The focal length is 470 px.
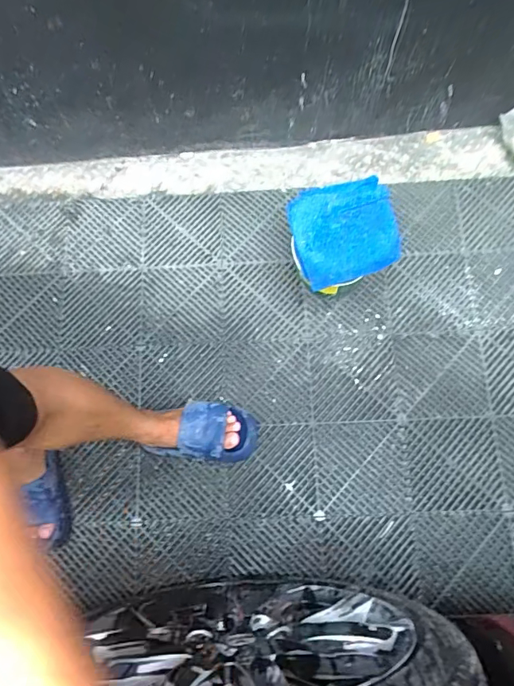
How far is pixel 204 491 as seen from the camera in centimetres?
104.1

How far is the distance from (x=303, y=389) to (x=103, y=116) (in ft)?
2.734

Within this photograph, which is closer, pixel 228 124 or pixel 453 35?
pixel 453 35

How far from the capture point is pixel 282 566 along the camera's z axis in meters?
0.991

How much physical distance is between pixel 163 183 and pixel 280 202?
344mm

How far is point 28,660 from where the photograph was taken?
0.880ft

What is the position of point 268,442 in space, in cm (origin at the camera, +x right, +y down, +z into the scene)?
(2.6, 22.4, 105.3)

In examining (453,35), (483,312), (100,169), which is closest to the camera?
(453,35)

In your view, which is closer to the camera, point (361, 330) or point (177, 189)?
point (361, 330)

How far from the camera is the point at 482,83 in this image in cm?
112.5

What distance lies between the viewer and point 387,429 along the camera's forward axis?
3.456 ft

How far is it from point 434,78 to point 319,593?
3.773ft

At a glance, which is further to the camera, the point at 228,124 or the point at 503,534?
the point at 228,124

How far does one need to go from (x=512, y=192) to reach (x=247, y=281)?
73.2cm

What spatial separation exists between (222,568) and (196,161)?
39.90 inches

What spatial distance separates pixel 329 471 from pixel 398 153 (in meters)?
0.861

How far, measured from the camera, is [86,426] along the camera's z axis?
75.3 cm

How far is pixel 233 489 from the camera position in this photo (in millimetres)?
1038

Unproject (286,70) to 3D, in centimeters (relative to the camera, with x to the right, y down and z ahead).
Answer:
(6.5, -61.2, 104.5)

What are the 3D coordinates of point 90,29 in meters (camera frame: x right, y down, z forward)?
(-0.343, -0.646, 0.958)

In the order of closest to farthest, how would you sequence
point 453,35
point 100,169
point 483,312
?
1. point 453,35
2. point 483,312
3. point 100,169

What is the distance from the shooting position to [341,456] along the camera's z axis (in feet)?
3.429

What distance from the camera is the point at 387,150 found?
4.127 feet
